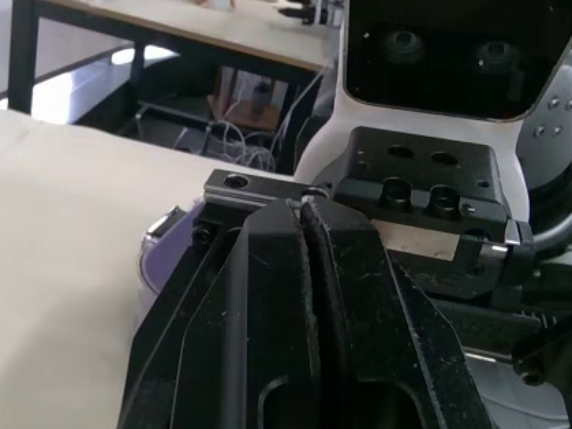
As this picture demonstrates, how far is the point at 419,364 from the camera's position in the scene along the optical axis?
0.063 meters

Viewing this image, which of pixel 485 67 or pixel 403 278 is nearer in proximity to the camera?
pixel 403 278

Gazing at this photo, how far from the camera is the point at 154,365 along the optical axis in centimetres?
7.1

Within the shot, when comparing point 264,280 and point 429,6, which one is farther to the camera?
point 429,6

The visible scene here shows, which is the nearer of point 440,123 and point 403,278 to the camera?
point 403,278

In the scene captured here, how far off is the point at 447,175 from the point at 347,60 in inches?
1.28

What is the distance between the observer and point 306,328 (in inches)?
2.51

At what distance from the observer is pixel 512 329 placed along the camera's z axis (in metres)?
0.122

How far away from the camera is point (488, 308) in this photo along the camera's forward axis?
120mm

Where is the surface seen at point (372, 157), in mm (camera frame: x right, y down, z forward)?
(19, -13, 119)

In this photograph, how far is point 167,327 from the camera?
8.0 centimetres

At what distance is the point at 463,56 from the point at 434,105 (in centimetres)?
1.6

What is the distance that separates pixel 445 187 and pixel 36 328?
306 mm

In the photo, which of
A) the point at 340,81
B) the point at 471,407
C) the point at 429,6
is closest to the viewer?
the point at 471,407

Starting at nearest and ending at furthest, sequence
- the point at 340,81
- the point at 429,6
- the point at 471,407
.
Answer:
1. the point at 471,407
2. the point at 429,6
3. the point at 340,81

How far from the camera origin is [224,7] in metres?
1.261

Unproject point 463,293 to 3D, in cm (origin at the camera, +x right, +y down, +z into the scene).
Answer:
(3.8, 1.7, 11.8)

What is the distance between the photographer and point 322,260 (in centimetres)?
7.5

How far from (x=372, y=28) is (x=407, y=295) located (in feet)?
0.194

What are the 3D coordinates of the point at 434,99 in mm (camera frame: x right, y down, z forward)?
(33, -26, 120)

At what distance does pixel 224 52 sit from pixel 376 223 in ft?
3.199

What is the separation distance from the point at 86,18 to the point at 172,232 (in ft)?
2.753

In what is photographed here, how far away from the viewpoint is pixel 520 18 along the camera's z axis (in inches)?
3.81
